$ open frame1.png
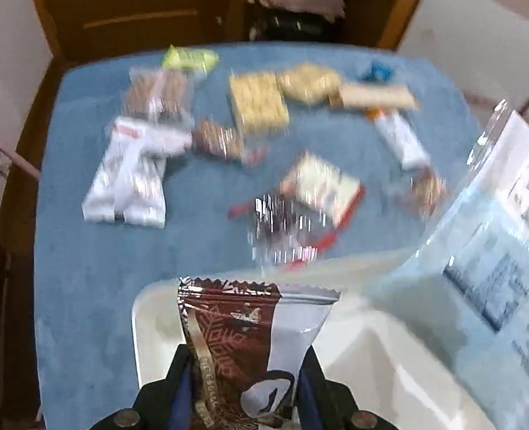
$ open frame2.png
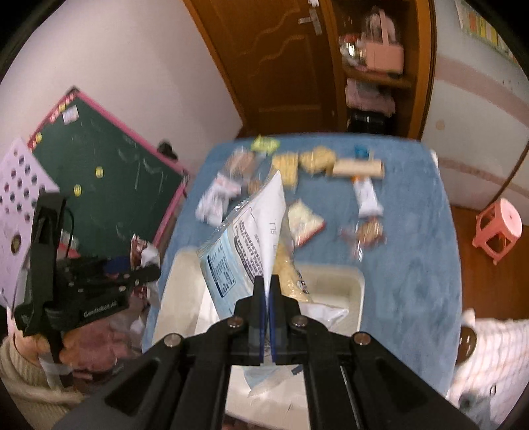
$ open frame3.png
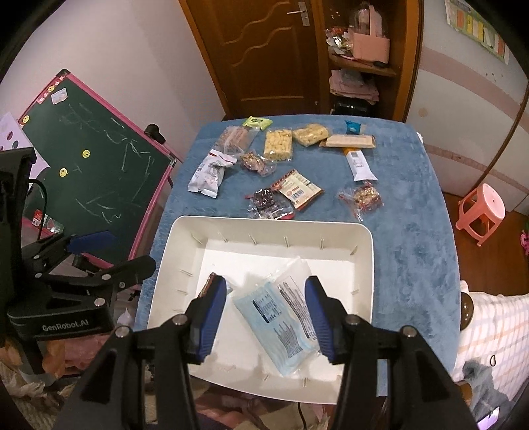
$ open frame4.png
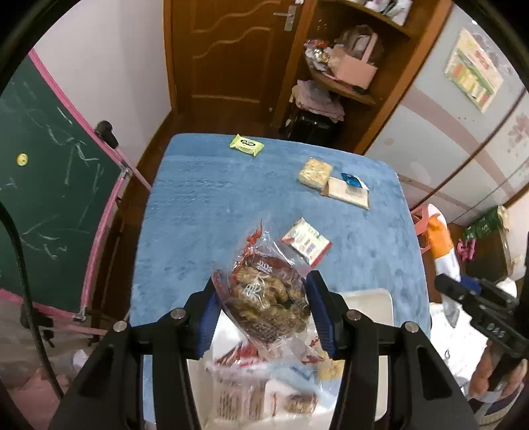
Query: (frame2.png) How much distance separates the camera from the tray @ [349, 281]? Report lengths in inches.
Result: The tray @ [349, 281] sits about 10.7 in away.
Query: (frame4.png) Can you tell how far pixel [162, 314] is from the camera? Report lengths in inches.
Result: Somewhere near 11.5 in.
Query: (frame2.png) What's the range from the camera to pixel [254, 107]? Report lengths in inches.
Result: Pixel [254, 107] sits about 59.8 in away.
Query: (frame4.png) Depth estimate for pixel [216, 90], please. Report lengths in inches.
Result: The depth is 49.6 in.
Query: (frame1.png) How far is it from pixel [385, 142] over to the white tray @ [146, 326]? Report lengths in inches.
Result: It comes to 14.8 in.
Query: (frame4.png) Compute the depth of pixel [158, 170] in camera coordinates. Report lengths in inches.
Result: Around 16.2 in.
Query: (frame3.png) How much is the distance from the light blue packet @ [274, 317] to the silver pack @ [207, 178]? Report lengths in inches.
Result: They're about 12.4 in apart.
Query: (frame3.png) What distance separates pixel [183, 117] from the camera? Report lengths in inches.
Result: Estimated at 45.4 in.
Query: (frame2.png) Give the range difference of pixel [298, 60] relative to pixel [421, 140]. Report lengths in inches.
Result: About 14.4 in.
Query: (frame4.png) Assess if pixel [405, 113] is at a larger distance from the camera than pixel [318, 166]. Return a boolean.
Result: true
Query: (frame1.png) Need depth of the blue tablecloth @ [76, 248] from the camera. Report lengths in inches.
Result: Maybe 12.4 in.
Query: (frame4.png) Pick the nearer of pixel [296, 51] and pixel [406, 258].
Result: Pixel [406, 258] is closer to the camera.
